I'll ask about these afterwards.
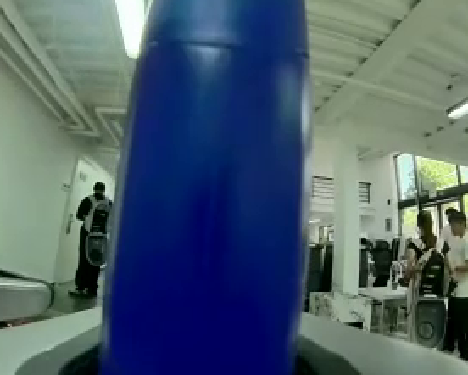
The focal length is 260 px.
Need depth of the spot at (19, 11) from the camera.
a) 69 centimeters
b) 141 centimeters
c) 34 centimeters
b)
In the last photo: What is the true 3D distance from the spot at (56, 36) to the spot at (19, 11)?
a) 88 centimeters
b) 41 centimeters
b)
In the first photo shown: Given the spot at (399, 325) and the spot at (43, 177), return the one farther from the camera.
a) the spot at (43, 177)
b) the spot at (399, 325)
b)
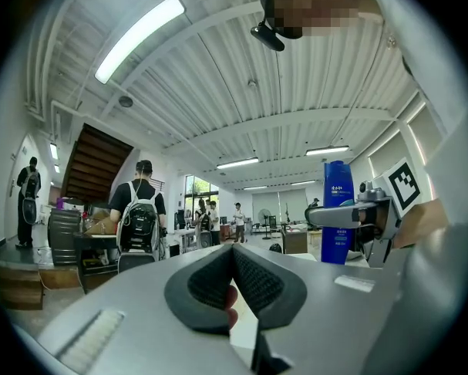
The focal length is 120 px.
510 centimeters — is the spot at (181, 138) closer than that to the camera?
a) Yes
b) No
a)
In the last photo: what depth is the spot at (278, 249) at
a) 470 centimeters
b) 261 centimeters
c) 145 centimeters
b)
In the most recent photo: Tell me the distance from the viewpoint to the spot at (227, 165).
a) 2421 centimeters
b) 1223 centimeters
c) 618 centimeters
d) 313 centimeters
d)
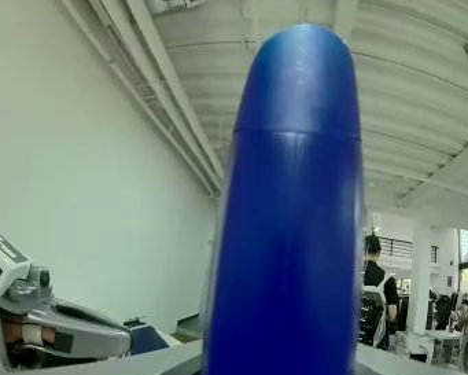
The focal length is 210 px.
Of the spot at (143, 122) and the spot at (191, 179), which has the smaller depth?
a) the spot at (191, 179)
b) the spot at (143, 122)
b)
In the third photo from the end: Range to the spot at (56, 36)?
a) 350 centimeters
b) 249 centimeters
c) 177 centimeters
c)
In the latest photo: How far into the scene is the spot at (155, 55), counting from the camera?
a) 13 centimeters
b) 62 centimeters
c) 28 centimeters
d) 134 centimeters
d)
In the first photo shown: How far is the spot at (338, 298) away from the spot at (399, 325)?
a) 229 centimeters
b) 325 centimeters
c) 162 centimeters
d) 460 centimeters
c)
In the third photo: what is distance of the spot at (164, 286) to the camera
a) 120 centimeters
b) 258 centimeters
b)
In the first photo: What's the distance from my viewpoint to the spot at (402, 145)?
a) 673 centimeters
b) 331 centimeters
b)
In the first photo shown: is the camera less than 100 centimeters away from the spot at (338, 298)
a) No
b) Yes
a)
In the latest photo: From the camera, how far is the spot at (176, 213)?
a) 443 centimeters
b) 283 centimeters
b)
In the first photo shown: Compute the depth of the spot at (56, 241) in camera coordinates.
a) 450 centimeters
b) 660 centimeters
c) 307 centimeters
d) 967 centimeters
c)
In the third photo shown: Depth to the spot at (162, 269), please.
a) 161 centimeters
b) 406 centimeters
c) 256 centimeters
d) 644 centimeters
c)
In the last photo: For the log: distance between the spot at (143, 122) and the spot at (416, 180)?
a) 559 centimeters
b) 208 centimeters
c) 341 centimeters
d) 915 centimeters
c)
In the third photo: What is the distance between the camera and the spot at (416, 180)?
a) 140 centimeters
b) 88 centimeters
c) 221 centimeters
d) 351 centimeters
c)
